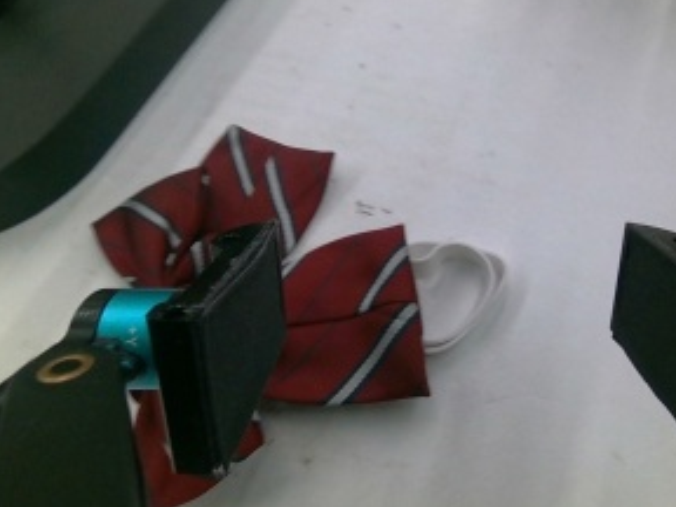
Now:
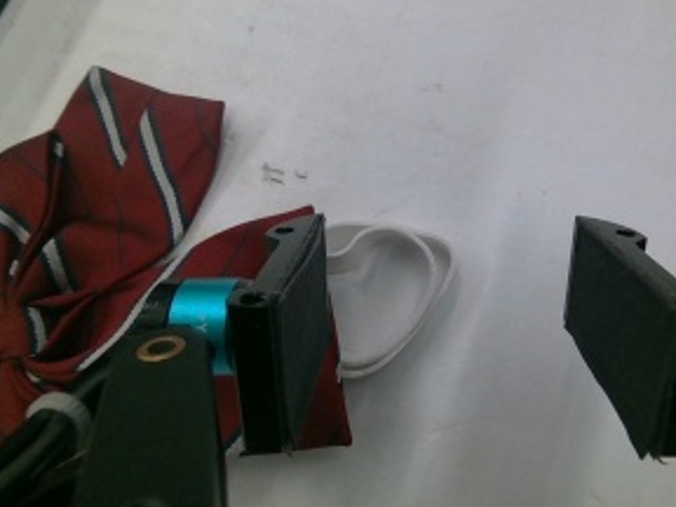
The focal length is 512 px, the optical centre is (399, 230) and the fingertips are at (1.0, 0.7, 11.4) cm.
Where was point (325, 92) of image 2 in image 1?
[405, 153]
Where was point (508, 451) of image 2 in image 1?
[547, 419]
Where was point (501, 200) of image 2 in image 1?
[539, 235]
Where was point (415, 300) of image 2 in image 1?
[474, 303]
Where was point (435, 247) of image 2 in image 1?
[493, 262]
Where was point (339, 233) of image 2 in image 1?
[420, 248]
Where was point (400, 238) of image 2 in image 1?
[466, 253]
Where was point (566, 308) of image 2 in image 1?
[613, 317]
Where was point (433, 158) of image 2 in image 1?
[487, 203]
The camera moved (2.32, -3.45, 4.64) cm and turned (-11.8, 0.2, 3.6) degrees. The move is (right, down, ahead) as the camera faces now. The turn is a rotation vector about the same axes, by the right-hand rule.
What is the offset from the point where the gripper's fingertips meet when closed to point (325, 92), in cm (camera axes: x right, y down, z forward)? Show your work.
In image 1: (405, 153)
Lens distortion: small
Without the rotation = (405, 153) rotated by (11.8, -0.2, -3.6) degrees = (395, 40)
Shift in x = 395 - 325 = 70 px
Pixels from centre = 395 - 399 = -4 px
Depth = (focal length * move right - pixels from centre * move ahead) / shift = (512 * 2.32 - (-4) * 4.64) / 70 = (1187.84 - (-18.56)) / 70 = 1206.4 / 70 = 17.2 cm
Right of the camera = (x - centre x) * depth / focal length = (325 - 399) * 17.2 / 512 = -2.5 cm
Down from the camera = (y - centre y) * depth / focal length = (92 - 230) * 17.2 / 512 = -4.6 cm
Offset = (right, down, depth) - fingertips = (-2.5, -4.6, 17.2) - (1.0, 0.7, 11.4) = (-3.5, -5.3, 5.8) cm
Would the fingertips close on that exact spot? no
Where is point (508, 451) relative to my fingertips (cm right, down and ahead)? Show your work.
In image 1: (547, 419)
Lens distortion: small
Without the rotation = (547, 419) rotated by (11.8, -0.2, -3.6) degrees = (546, 297)
Shift in y = 297 - 451 = -154 px
Pixels from centre = 297 - 230 = 67 px
Depth = (focal length * move down - pixels from centre * move ahead) / shift = (512 * (-3.45) - 67 * 4.64) / (-154) = (-1766.4 - 310.88) / (-154) = -2077.28 / (-154) = 13.5 cm
Right of the camera = (x - centre x) * depth / focal length = (508 - 399) * 13.5 / 512 = 2.9 cm
Down from the camera = (y - centre y) * depth / focal length = (451 - 230) * 13.5 / 512 = 5.8 cm
Offset = (right, down, depth) - fingertips = (2.9, 5.8, 13.5) - (1.0, 0.7, 11.4) = (1.9, 5.1, 2.1) cm
Would the fingertips close on that exact spot? no
